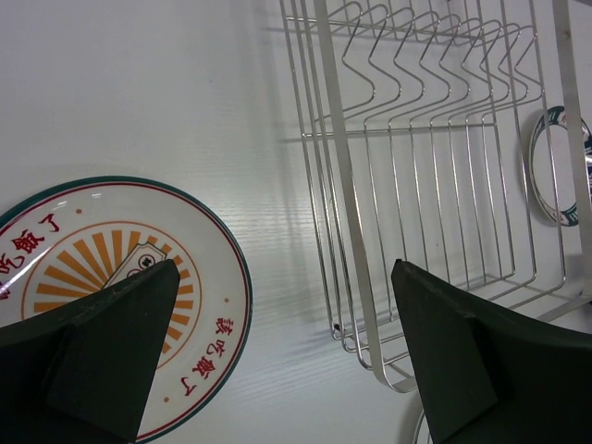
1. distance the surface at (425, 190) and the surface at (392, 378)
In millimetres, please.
About 218 mm.
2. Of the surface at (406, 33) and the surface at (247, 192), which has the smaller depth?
The surface at (247, 192).
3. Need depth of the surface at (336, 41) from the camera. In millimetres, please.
About 375 mm.
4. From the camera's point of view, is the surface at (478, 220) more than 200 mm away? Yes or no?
Yes.
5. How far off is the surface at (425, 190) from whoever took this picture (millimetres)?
About 428 mm.
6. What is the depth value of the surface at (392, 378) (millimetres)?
About 396 mm.
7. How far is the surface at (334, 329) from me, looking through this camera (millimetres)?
About 369 mm.
